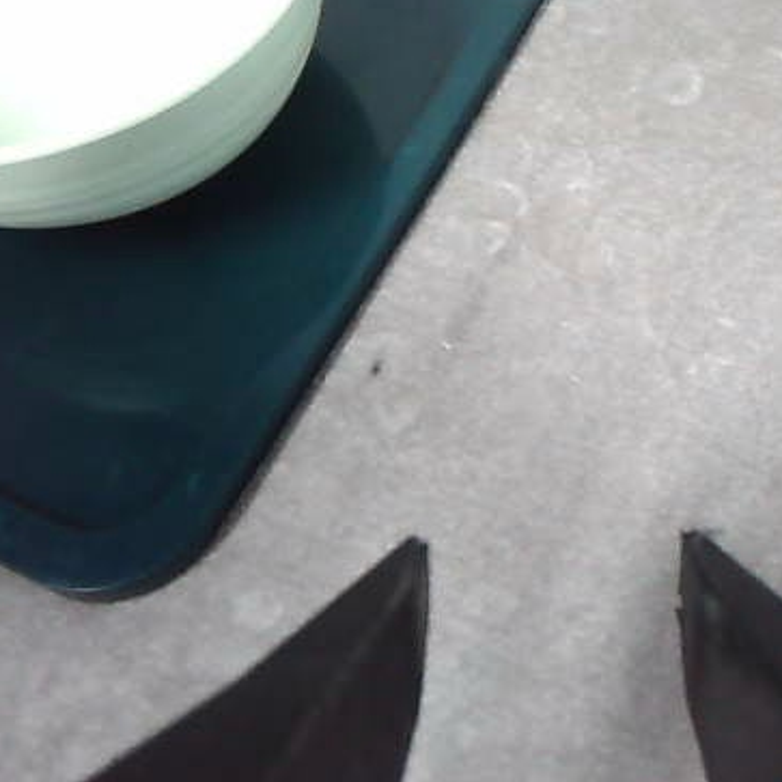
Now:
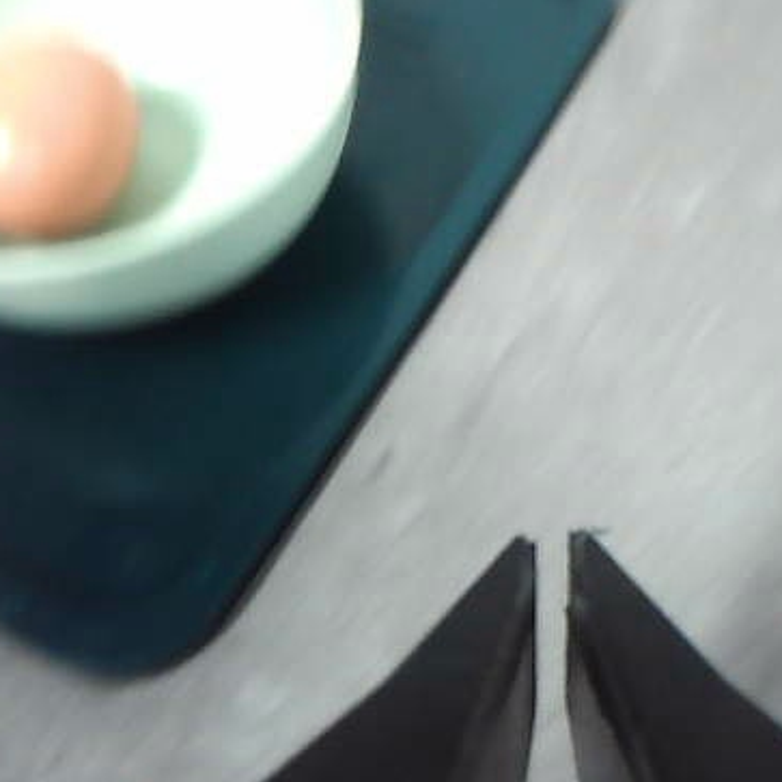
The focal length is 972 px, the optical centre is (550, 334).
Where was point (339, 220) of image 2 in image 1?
[319, 115]
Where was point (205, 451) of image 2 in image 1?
[187, 360]
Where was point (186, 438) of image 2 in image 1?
[166, 348]
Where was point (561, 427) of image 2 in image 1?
[564, 325]
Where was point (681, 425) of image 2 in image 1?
[691, 319]
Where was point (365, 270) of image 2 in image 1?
[348, 167]
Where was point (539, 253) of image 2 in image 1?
[534, 144]
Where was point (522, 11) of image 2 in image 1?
out of view
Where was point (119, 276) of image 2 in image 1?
[76, 166]
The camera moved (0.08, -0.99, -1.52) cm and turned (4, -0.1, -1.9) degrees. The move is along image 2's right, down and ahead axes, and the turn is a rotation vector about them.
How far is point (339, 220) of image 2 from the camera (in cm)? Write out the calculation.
Match in image 1: (319, 115)
Lens distortion: small
Corrected for the turn = (319, 115) rotated by (-4, 0.1, 1.9) degrees = (330, 178)
Shift in y = 178 - 220 = -42 px
Pixels from centre = 178 - 334 = -156 px
Depth = (focal length · move down - pixels from centre · move ahead) / shift = (972 · (-0.99) - (-156) · (-1.52)) / (-42) = (-962.28 - 237.12) / (-42) = -1199.4 / (-42) = 28.6 cm
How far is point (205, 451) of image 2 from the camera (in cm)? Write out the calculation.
Match in image 1: (187, 360)
Lens distortion: small
Corrected for the turn = (187, 360) rotated by (-4, 0.1, 1.9) degrees = (186, 416)
Shift in y = 416 - 451 = -35 px
Pixels from centre = 416 - 334 = 82 px
Depth = (focal length · move down - pixels from centre · move ahead) / shift = (972 · (-0.99) - 82 · (-1.52)) / (-35) = (-962.28 - (-124.64)) / (-35) = -837.64 / (-35) = 23.9 cm
